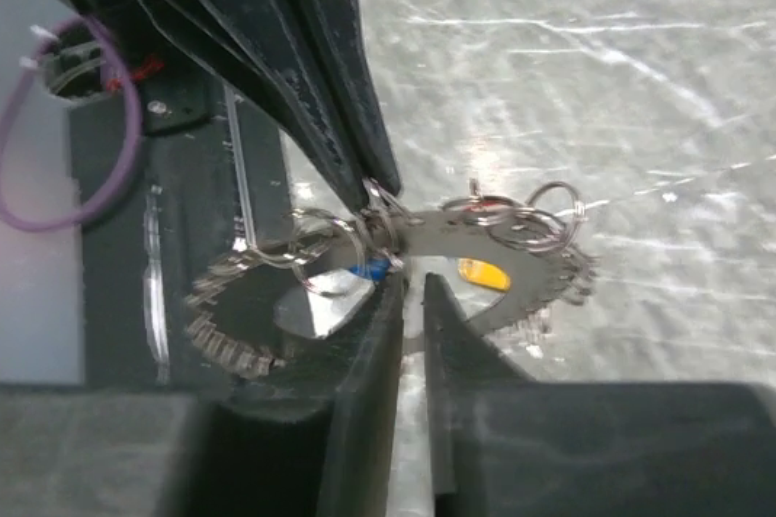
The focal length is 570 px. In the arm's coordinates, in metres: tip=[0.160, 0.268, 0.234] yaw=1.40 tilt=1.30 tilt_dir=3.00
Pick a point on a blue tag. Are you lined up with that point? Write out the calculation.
Blue tag: at (377, 269)
Spot straight below the gripper: (456, 391)
Offset right in the picture ≈ -0.009 m
Offset up in the picture ≈ 0.006 m
Picture right, in the arm's axes = (cos(yaw), sin(yaw)) = (cos(1.40), sin(1.40)) = (0.170, 0.985)
Picture up, in the arm's axes = (-sin(yaw), cos(yaw)) = (-0.985, 0.170)
Move = offset right × picture right + offset up × picture up = -0.009 × (0.170, 0.985) + 0.006 × (-0.985, 0.170) = (-0.007, -0.008) m
Goal = tip + move = (0.160, 0.268) + (-0.007, -0.008) = (0.153, 0.260) m
Distance to move = √((-0.007)² + (-0.008)²) = 0.011 m
Lined up (within 0.02 m)? 0.011 < 0.02, so yes
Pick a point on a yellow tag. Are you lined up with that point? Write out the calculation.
Yellow tag: at (480, 276)
Spot straight below the gripper: (456, 391)
Offset right in the picture ≈ 0.017 m
Offset up in the picture ≈ 0.072 m
Picture right, in the arm's axes = (cos(yaw), sin(yaw)) = (cos(1.40), sin(1.40)) = (0.170, 0.985)
Picture up, in the arm's axes = (-sin(yaw), cos(yaw)) = (-0.985, 0.170)
Move = offset right × picture right + offset up × picture up = 0.017 × (0.170, 0.985) + 0.072 × (-0.985, 0.170) = (-0.068, 0.029) m
Goal = tip + move = (0.160, 0.268) + (-0.068, 0.029) = (0.092, 0.297) m
Distance to move = √((-0.068)² + 0.029²) = 0.074 m
Lined up (within 0.02 m)? 0.074 ≥ 0.02, so no
